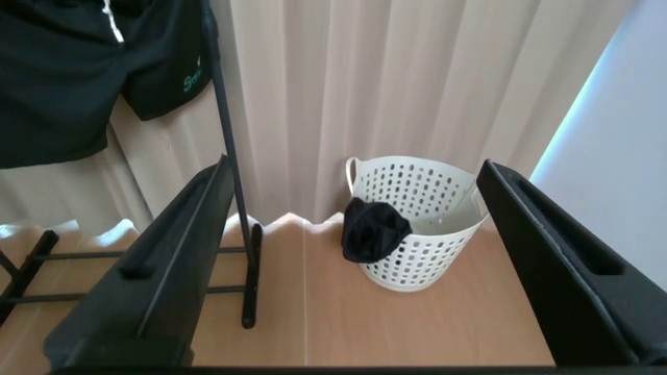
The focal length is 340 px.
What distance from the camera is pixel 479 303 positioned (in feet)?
3.796

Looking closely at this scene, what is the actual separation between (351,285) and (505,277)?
57.1cm

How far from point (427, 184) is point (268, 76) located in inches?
26.67

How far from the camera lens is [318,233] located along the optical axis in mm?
1349

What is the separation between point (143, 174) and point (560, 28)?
1.286 meters

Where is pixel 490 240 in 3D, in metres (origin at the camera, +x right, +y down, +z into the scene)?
(0.639, 0.215, 1.369)

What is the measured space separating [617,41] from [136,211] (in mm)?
1562

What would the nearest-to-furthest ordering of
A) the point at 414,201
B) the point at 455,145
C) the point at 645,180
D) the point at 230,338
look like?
the point at 645,180
the point at 230,338
the point at 455,145
the point at 414,201

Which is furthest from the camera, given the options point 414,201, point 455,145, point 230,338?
point 414,201

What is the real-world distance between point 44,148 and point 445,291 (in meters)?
1.171

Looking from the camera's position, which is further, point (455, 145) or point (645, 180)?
point (455, 145)

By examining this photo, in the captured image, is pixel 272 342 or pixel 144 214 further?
pixel 144 214

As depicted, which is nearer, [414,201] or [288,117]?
[288,117]

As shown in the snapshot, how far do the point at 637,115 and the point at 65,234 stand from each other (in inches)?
74.02

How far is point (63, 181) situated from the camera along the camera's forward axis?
1.084 meters

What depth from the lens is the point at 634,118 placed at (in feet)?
2.881

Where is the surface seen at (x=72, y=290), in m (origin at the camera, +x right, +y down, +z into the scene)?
(-0.856, 0.342, 1.112)

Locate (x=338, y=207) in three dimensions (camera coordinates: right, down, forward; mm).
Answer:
(26, 84, 1372)

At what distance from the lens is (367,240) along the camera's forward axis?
973 millimetres

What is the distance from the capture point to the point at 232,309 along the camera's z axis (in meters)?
1.094

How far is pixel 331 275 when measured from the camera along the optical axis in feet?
3.966

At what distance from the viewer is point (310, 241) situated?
132.0cm

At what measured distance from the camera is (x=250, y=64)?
912 millimetres
